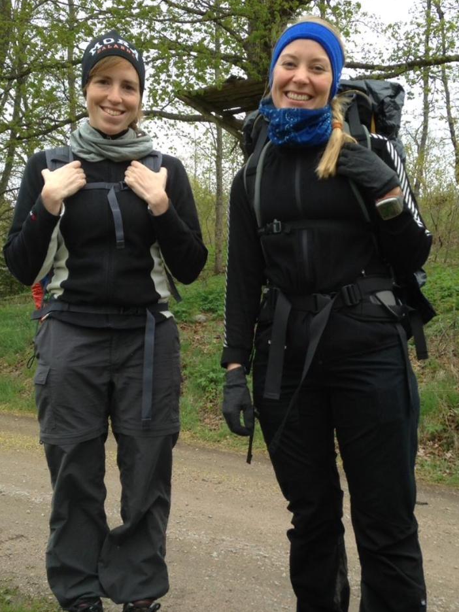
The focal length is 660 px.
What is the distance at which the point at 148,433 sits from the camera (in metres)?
2.59

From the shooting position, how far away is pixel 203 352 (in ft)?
29.8

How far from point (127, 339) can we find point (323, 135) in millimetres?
1080

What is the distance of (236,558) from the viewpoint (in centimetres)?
377

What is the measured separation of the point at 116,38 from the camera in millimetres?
2643

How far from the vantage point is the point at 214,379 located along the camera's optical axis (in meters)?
8.09

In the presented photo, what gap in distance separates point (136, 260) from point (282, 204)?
0.64 metres

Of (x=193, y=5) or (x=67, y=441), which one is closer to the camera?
(x=67, y=441)

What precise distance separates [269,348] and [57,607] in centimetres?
170

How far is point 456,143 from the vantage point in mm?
11430

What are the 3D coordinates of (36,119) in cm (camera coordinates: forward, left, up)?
(1175, 342, 329)

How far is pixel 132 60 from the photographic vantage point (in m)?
2.62

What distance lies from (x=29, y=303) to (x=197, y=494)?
37.8 ft

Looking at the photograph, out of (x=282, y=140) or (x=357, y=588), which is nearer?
(x=282, y=140)

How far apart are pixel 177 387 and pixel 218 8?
8.18 m

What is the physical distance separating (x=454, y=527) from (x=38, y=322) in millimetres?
3194

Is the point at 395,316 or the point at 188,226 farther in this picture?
the point at 188,226

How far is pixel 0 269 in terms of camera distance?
21.7 metres

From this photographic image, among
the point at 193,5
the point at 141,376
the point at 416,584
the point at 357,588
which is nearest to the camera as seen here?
the point at 416,584

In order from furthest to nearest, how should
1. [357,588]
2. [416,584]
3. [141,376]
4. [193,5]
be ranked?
1. [193,5]
2. [357,588]
3. [141,376]
4. [416,584]

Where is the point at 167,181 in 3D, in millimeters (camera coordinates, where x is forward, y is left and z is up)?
(2712, 253, 510)

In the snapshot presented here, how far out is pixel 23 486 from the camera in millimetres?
4978

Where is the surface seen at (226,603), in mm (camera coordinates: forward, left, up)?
(3218, 14, -1443)
